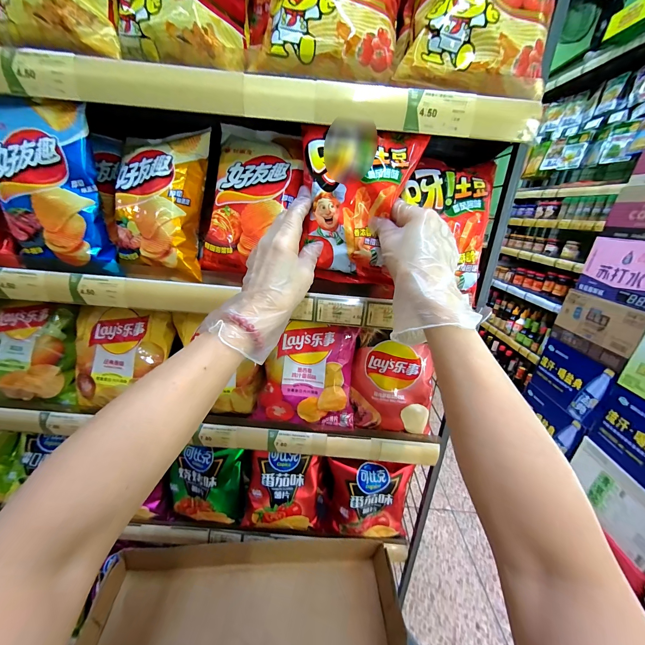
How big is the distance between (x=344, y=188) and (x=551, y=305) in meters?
1.483

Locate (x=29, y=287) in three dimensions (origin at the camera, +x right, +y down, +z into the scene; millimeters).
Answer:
(-370, -45, 357)

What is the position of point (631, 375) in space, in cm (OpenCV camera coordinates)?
(100.5, 17.3, 91.9)

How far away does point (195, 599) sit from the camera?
0.412 meters

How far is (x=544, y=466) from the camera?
0.195 metres

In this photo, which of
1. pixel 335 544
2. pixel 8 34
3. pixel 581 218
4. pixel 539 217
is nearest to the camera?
pixel 8 34

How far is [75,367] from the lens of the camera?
0.430 meters

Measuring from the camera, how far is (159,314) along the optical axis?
431 millimetres

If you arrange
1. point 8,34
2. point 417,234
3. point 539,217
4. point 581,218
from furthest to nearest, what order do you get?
1. point 539,217
2. point 581,218
3. point 8,34
4. point 417,234

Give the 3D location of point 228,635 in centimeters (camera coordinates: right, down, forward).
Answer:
(-13.2, 44.0, 39.6)

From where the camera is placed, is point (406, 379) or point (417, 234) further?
point (406, 379)

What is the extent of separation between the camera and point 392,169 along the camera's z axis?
0.984ft

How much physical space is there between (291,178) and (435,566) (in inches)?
46.89

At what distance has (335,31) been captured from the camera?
0.895 feet

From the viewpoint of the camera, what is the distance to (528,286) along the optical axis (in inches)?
59.31

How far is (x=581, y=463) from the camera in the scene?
1.057 meters

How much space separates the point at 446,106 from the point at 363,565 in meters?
0.667

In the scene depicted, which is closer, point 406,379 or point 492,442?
point 492,442

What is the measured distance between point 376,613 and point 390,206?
1.953ft

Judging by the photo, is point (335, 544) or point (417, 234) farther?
point (335, 544)

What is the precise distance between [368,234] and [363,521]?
496 millimetres

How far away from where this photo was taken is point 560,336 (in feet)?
3.903

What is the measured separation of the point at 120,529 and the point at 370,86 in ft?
1.461
